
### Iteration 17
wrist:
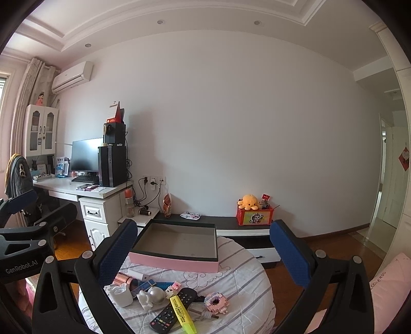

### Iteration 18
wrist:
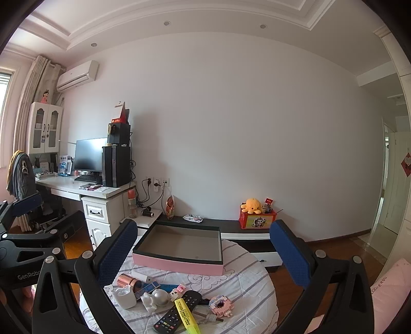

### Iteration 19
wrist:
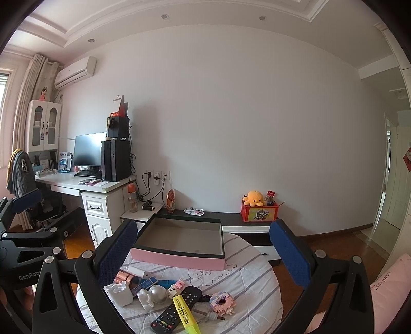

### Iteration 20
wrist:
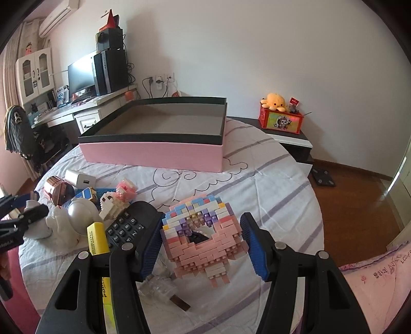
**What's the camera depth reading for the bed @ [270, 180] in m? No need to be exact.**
Approx. 0.2 meters

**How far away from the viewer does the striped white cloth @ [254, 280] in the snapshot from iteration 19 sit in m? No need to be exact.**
Approx. 0.3 meters

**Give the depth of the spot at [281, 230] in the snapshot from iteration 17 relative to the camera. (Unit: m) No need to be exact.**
Approx. 0.1 meters

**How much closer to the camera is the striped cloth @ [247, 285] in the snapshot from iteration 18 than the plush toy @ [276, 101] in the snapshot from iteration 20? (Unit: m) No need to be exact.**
0.6 meters

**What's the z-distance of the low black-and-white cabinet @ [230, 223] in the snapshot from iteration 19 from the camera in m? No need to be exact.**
Approx. 1.3 meters

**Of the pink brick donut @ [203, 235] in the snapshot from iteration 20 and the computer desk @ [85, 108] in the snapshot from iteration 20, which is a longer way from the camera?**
The computer desk

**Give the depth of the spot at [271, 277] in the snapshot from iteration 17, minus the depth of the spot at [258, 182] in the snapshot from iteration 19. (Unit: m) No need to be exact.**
-0.4 meters

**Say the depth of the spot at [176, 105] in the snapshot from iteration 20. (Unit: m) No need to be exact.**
Approx. 0.4 meters

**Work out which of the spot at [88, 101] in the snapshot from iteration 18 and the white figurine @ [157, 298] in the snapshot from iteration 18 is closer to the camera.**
The white figurine @ [157, 298] in the snapshot from iteration 18

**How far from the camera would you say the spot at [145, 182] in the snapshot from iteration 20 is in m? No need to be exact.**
Approx. 0.2 meters

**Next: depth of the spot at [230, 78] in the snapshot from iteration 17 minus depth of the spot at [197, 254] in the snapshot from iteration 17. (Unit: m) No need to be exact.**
Approx. 0.9 meters

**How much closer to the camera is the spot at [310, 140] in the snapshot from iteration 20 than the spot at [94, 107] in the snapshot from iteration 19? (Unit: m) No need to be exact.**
0.2 meters

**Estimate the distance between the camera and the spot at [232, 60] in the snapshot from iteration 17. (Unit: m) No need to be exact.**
Approx. 1.4 meters

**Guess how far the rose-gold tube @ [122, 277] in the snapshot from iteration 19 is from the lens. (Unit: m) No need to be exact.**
Approx. 0.3 meters

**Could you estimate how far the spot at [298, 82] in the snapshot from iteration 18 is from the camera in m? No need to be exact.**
Approx. 1.3 meters

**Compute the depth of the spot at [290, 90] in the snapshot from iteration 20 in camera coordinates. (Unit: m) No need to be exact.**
Approx. 1.0 meters

